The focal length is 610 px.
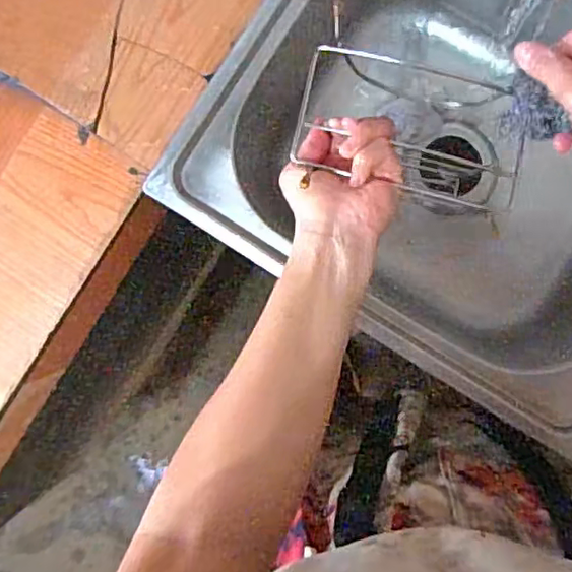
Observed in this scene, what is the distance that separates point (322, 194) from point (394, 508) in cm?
22.6

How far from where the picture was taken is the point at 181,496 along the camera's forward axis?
1.201 ft

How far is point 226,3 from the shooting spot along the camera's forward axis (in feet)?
1.739

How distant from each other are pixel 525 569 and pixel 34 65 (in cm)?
54.6

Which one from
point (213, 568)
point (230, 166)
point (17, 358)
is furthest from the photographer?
point (17, 358)

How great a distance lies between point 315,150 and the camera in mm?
475

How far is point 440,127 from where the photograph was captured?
0.662m

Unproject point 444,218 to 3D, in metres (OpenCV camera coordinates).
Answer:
(0.182, -0.078, 0.666)

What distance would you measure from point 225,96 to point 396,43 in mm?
242

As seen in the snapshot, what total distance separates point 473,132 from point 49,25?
44.2 centimetres

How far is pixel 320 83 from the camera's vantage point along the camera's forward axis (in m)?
0.635

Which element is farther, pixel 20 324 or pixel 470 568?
pixel 20 324

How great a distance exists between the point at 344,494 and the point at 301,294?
0.167m

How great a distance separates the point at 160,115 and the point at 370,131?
217mm

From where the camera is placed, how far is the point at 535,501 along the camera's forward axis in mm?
455

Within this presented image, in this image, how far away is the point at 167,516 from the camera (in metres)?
0.362

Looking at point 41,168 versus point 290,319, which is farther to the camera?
point 41,168

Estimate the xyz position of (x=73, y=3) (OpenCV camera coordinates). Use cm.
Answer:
(-18.8, -25.8, 54.9)

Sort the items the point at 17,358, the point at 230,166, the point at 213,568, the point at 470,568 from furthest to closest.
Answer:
1. the point at 17,358
2. the point at 230,166
3. the point at 213,568
4. the point at 470,568

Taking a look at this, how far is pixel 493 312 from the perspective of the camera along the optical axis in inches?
25.27

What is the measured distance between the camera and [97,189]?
0.570 metres

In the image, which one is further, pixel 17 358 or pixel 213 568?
pixel 17 358

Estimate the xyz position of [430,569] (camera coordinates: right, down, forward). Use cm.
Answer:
(6.8, 12.6, 29.0)
